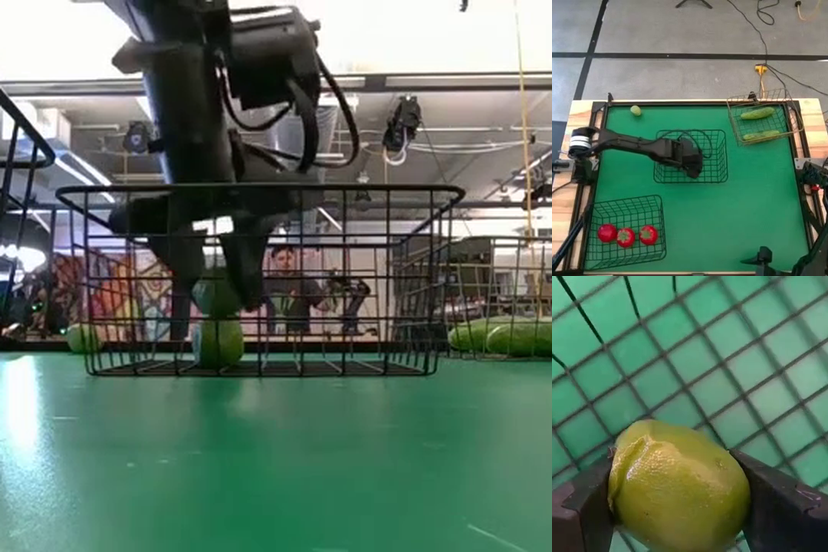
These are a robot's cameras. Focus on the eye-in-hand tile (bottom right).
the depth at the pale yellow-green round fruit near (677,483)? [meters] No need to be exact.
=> 0.08 m.
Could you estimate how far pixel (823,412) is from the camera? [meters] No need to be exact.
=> 0.17 m.
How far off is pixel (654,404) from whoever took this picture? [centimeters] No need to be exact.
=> 15 cm.
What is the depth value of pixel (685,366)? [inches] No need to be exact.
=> 6 in.
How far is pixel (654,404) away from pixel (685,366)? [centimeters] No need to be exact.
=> 3 cm.
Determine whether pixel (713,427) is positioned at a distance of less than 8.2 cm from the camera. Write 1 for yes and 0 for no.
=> 0
